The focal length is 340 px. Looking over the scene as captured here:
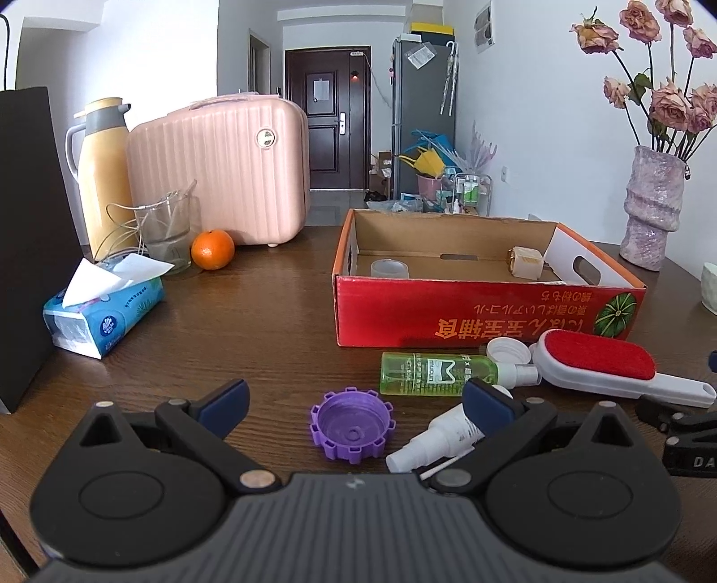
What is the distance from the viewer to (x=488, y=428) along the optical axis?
11.0 cm

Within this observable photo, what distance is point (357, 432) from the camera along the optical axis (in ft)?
0.682

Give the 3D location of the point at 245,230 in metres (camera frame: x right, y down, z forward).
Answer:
(-0.174, -0.108, 0.500)

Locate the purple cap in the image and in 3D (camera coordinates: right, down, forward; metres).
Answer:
(352, 424), at (-0.003, 0.083, 0.213)

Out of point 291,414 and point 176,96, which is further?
point 176,96

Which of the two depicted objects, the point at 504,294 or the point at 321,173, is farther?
the point at 321,173

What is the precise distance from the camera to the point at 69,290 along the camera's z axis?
0.794 feet

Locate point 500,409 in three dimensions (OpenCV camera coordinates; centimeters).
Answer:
(4.9, 3.7, 10.3)

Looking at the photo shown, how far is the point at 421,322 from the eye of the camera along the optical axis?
0.928 feet

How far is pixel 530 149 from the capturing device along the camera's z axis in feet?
4.536

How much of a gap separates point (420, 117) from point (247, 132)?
8.972ft

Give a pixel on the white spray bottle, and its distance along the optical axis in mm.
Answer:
[442,437], 185 mm

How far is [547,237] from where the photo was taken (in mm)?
463

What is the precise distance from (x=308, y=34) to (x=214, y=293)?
478.4cm

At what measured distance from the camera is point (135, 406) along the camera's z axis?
0.739ft

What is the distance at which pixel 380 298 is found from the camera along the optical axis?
0.892 ft

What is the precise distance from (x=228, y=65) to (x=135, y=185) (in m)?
2.683

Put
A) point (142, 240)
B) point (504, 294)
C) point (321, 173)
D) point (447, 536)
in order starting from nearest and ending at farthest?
point (447, 536) < point (504, 294) < point (142, 240) < point (321, 173)

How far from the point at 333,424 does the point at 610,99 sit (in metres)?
0.748
